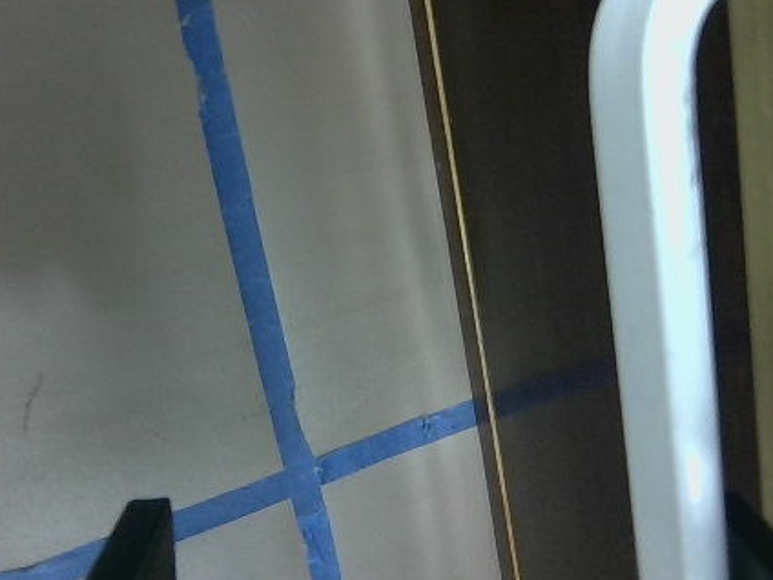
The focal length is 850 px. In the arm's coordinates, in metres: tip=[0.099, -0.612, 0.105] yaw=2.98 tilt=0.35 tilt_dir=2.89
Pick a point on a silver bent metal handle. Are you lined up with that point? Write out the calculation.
Silver bent metal handle: at (657, 279)
Where the gripper would land: (280, 346)
Offset right in the image ≈ 0.017 m
Offset up in the image ≈ 0.052 m
Image right, in the arm's axes = (cos(yaw), sin(yaw)) = (cos(2.98), sin(2.98)) = (-0.987, 0.161)
Image up, in the arm's axes = (-sin(yaw), cos(yaw)) = (-0.161, -0.987)
Move = offset right × image right + offset up × image up = 0.017 × (-0.987, 0.161) + 0.052 × (-0.161, -0.987) = (-0.025, -0.049) m
New position = tip + move = (0.099, -0.612) + (-0.025, -0.049) = (0.074, -0.661) m
Distance to move = √((-0.025)² + (-0.049)²) = 0.055 m
Lined up (within 0.02 m)? 0.055 ≥ 0.02, so no
